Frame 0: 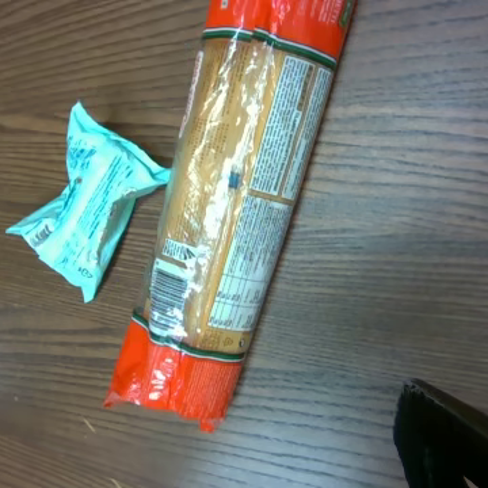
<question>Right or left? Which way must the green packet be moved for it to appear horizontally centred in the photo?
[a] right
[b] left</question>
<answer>[a]</answer>
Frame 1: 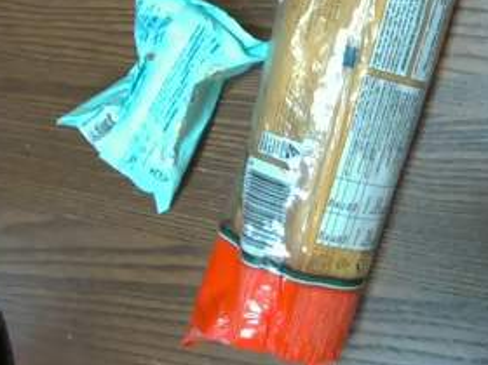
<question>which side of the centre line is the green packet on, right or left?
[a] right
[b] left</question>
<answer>[b]</answer>
